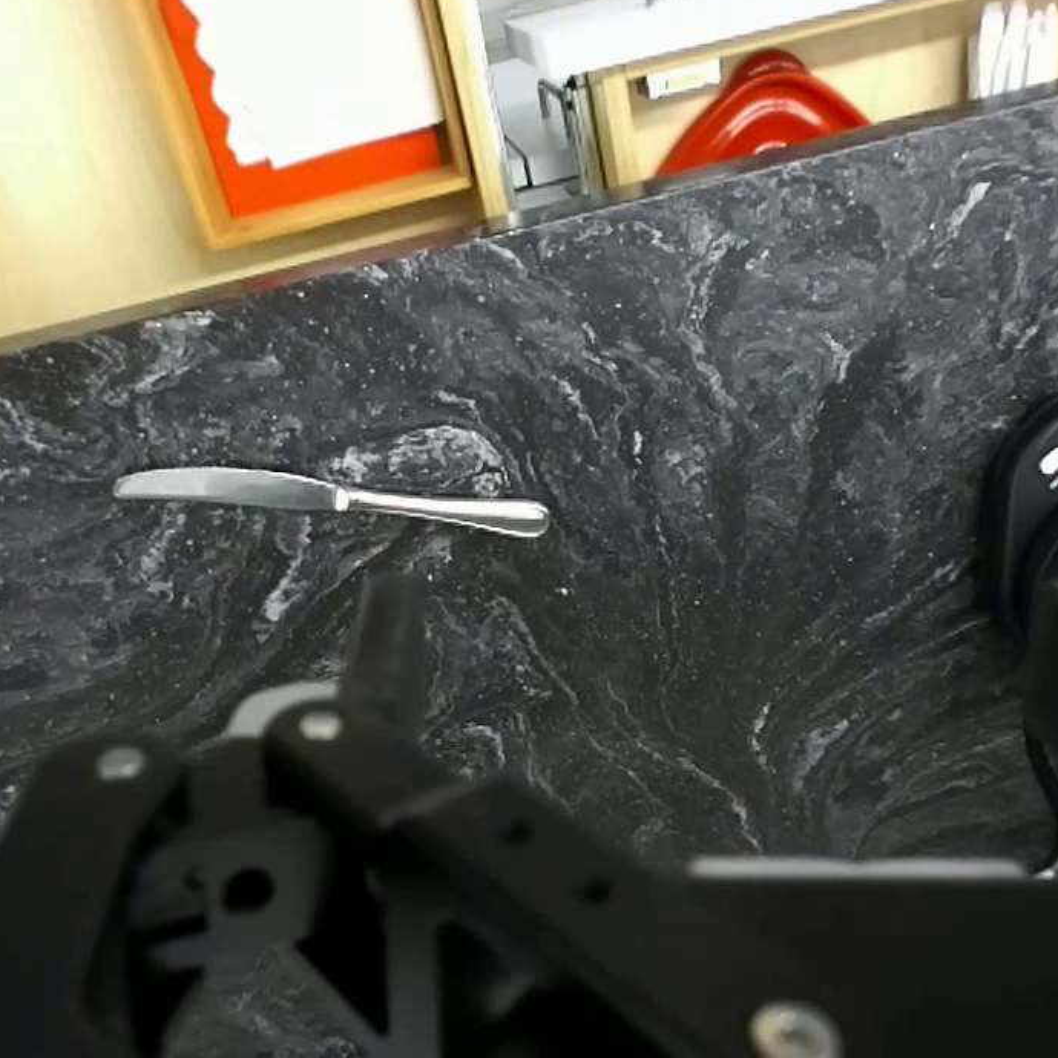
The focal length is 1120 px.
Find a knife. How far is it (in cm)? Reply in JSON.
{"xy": [180, 485], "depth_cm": 58.4}
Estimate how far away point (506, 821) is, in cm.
9.3
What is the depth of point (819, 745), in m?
0.732
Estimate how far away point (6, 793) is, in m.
0.651
